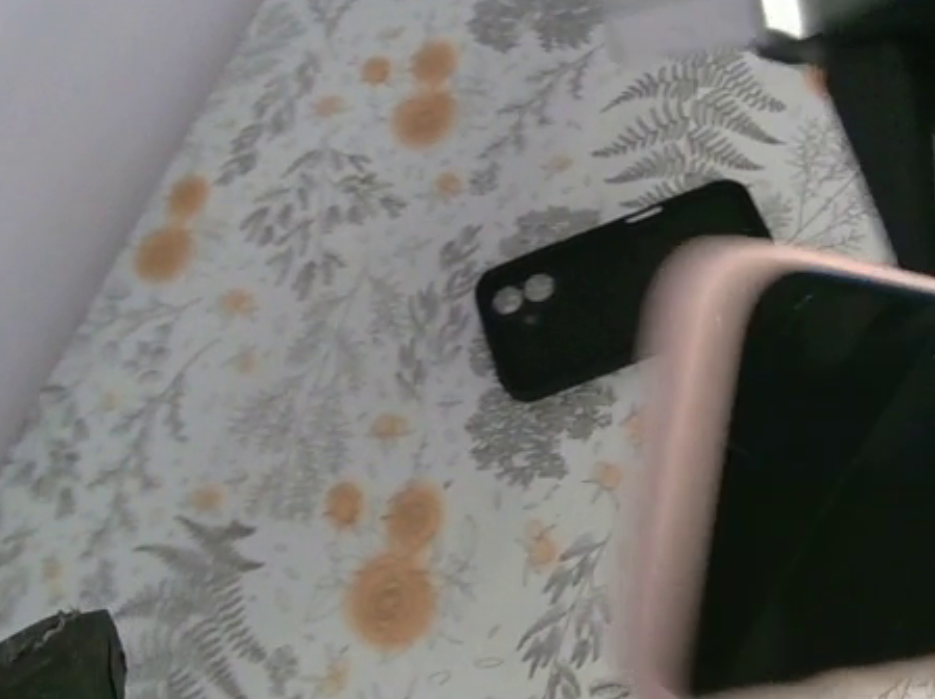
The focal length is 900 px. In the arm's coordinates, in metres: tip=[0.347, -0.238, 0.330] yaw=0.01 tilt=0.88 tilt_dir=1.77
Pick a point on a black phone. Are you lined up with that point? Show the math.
Black phone: at (563, 296)
Going straight down, the gripper lands at: (615, 683)
Gap right in the image ≈ -0.063 m
Gap up in the image ≈ 0.204 m
Image right, in the arm's axes = (cos(yaw), sin(yaw)) = (cos(0.01), sin(0.01)) = (1.000, 0.010)
Image up, in the arm's axes = (-sin(yaw), cos(yaw)) = (-0.010, 1.000)
Move = gap right × image right + gap up × image up = -0.063 × (1.000, 0.010) + 0.204 × (-0.010, 1.000) = (-0.065, 0.203) m
Target = tip + move = (0.347, -0.238) + (-0.065, 0.203) = (0.282, -0.035) m
Length of the move = √((-0.065)² + 0.203²) = 0.213 m
Lined up (within 0.02 m)? 0.213 ≥ 0.02, so no
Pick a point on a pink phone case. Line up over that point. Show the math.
Pink phone case: at (715, 275)
Going straight down, the gripper lands at: (615, 683)
Gap right in the image ≈ 0.022 m
Gap up in the image ≈ 0.054 m
Image right, in the arm's axes = (cos(yaw), sin(yaw)) = (cos(0.01), sin(0.01)) = (1.000, 0.010)
Image up, in the arm's axes = (-sin(yaw), cos(yaw)) = (-0.010, 1.000)
Move = gap right × image right + gap up × image up = 0.022 × (1.000, 0.010) + 0.054 × (-0.010, 1.000) = (0.021, 0.054) m
Target = tip + move = (0.347, -0.238) + (0.021, 0.054) = (0.368, -0.184) m
Length of the move = √(0.021² + 0.054²) = 0.058 m
Lined up before moving (within 0.02 m)? 0.058 ≥ 0.02, so no
